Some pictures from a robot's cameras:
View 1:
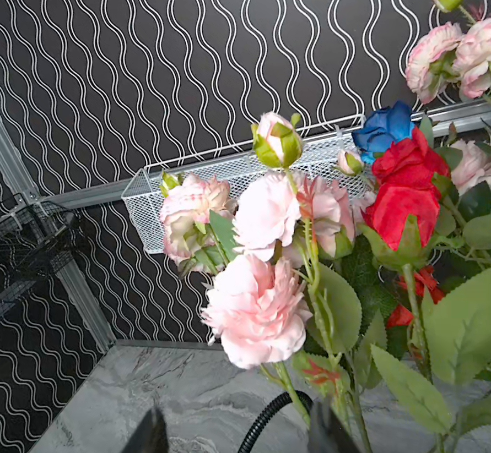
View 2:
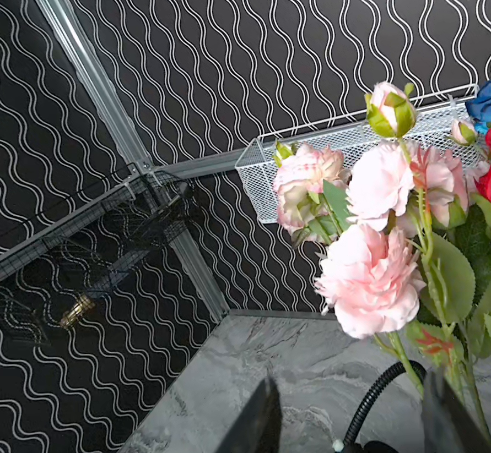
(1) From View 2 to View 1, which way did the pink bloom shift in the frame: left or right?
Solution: left
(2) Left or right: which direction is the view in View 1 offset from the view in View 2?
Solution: right
